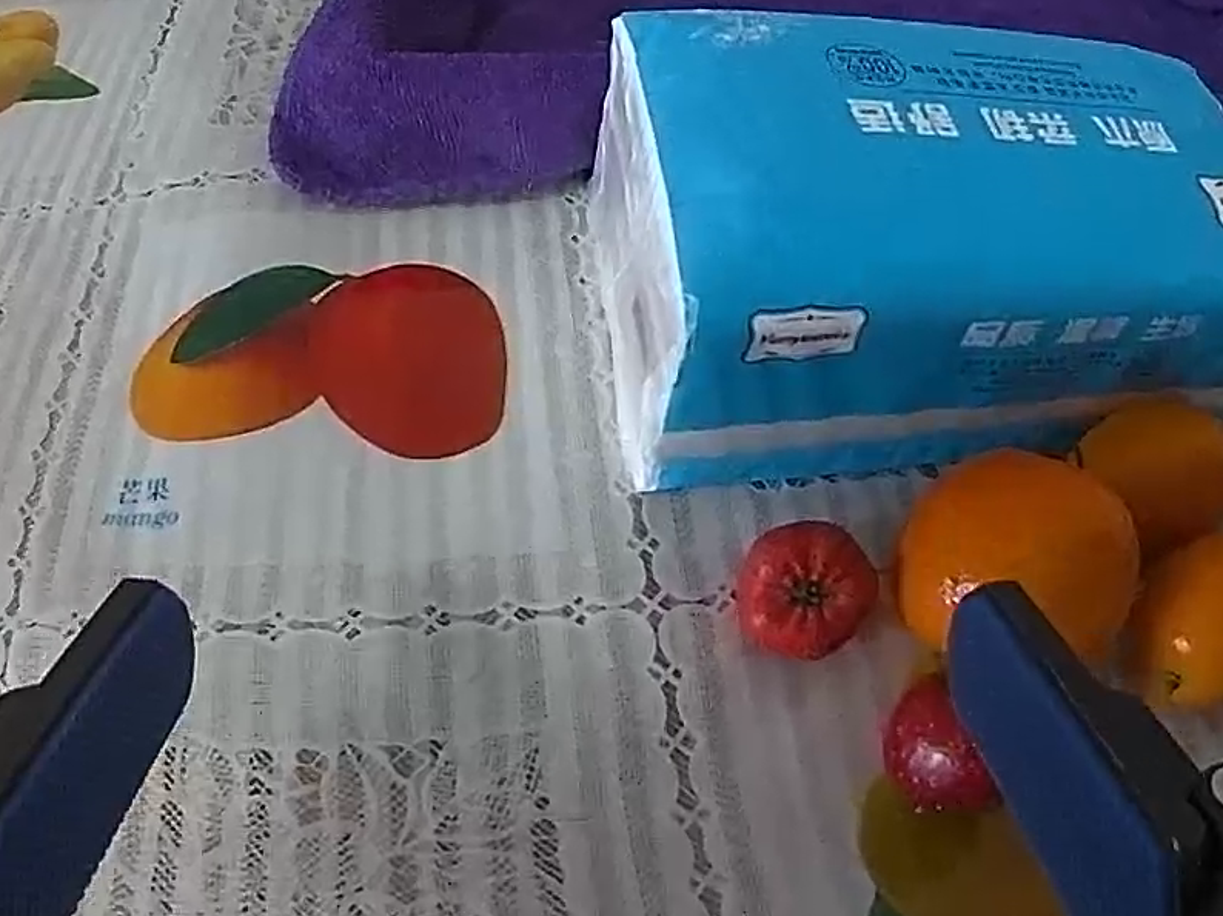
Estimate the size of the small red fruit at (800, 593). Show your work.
Real span: about 2.4 cm
Edges: (769, 651), (838, 527)
Apparent span = sqrt((838 - 769)^2 + (651 - 527)^2) = 142 px
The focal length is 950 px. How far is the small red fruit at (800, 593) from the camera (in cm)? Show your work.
Distance = focal length * real span / apparent span = 950 * 2.4 / 142 = 16.1 cm
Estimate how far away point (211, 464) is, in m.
0.182
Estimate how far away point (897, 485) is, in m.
0.188
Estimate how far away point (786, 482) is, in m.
0.188
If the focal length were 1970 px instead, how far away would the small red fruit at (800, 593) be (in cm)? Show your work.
Distance = focal length * real span / apparent span = 1970 * 2.4 / 142 = 33.3 cm
